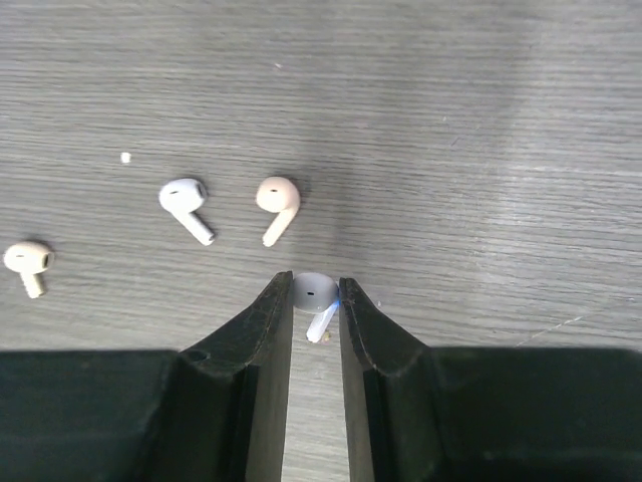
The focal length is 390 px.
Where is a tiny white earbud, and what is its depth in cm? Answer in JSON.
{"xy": [27, 258], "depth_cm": 18.8}
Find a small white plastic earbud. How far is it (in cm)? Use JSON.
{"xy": [182, 196], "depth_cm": 16.6}
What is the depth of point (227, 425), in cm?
5.6
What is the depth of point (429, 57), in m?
0.148
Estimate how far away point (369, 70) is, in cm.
15.2
